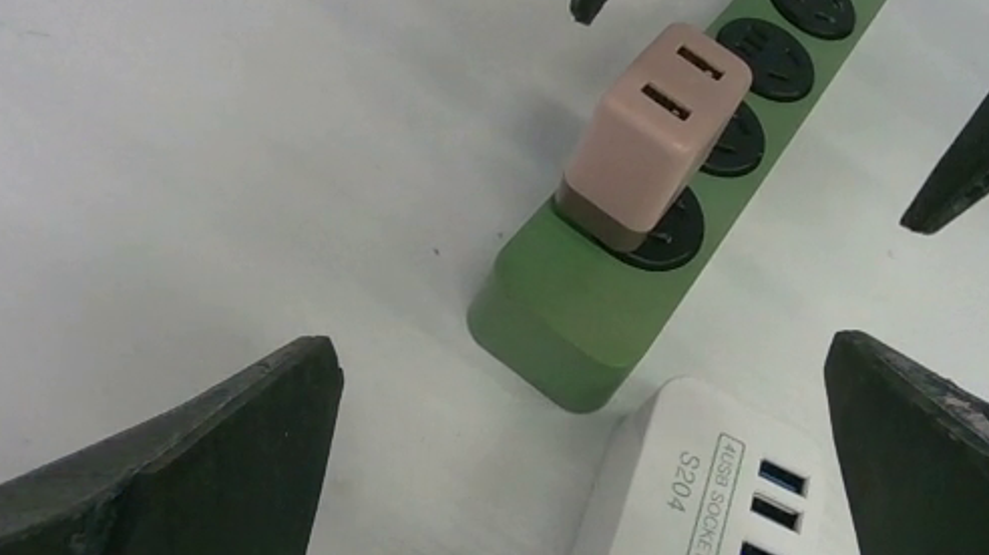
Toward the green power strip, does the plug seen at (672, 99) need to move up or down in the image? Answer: down
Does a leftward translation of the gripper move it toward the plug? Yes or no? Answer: no
